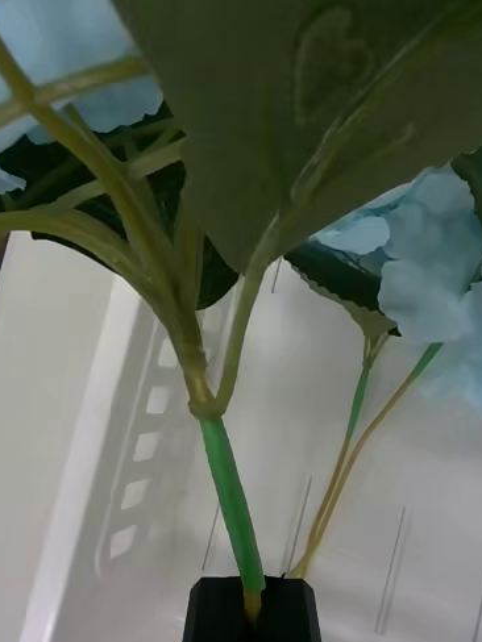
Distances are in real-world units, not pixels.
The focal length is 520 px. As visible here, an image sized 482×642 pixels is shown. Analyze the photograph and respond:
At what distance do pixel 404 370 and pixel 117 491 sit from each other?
0.174m

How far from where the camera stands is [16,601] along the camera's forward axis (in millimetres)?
349

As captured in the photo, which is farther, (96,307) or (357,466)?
(96,307)

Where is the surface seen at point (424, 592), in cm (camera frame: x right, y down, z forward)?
(10.4, 15.4, 28.2)

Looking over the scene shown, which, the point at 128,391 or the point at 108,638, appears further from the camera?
the point at 108,638

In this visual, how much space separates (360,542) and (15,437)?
0.244 metres

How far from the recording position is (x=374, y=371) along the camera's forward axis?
307mm

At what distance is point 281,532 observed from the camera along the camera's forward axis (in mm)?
307

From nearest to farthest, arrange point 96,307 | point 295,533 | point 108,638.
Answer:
1. point 108,638
2. point 295,533
3. point 96,307

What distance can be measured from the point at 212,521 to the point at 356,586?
93 mm

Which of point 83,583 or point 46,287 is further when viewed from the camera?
point 46,287

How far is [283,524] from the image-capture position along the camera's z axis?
30.8 centimetres

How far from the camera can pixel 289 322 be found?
12.78 inches

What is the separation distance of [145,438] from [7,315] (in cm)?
17.6

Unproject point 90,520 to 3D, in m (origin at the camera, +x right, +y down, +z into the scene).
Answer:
(-0.070, 0.093, 0.238)

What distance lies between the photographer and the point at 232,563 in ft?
1.024

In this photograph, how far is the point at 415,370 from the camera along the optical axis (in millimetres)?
293

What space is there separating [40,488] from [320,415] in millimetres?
201

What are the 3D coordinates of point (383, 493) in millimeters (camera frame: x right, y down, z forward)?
(83, 101, 296)

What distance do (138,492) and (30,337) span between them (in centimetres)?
15.9

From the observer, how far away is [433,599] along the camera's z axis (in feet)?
0.920

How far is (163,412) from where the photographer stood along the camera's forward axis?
0.928ft

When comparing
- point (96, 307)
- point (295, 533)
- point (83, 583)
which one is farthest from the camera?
point (96, 307)
